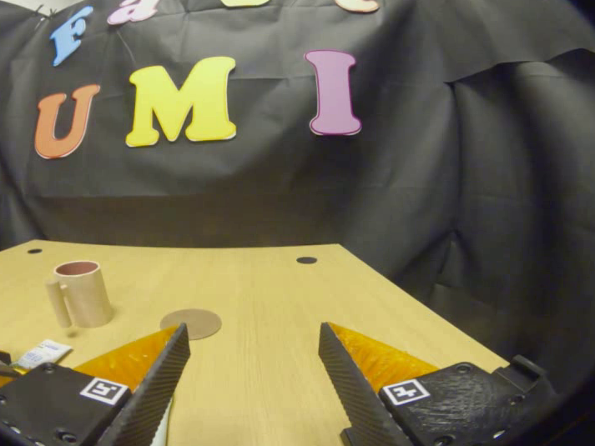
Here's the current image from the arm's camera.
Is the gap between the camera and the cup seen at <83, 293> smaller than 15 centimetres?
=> no
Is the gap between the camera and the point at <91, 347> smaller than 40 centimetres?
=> yes
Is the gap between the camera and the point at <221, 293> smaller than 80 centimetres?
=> yes
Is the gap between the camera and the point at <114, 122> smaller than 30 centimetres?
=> no
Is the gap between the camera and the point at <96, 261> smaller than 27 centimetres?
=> no
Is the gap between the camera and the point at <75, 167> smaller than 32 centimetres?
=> no
